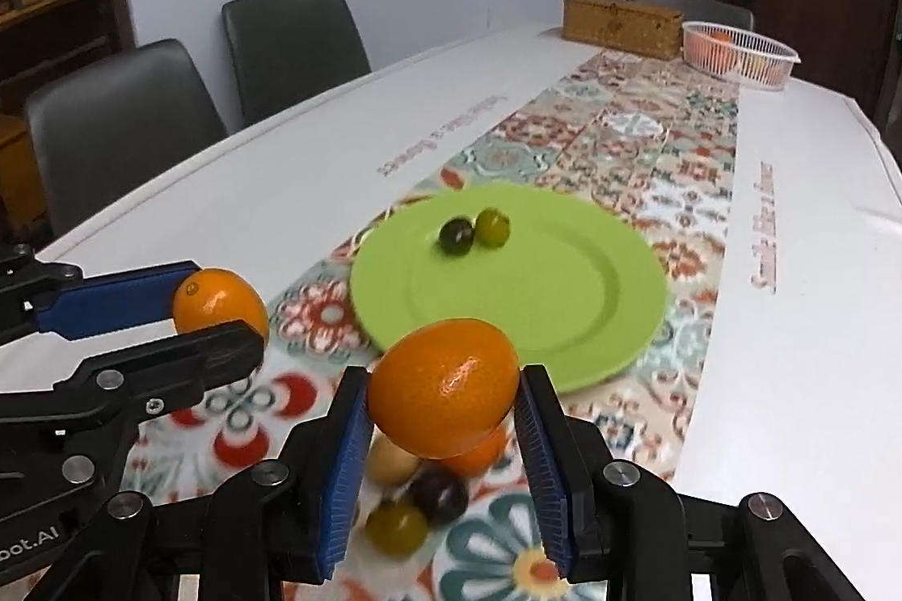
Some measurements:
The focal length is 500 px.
is the orange at (444, 387) more than 0.89 inches across
True or false?
True

Tell me whether the green plate at (574, 288) has to head closer to the camera or farther from the camera to reach the orange at (444, 387).
Closer

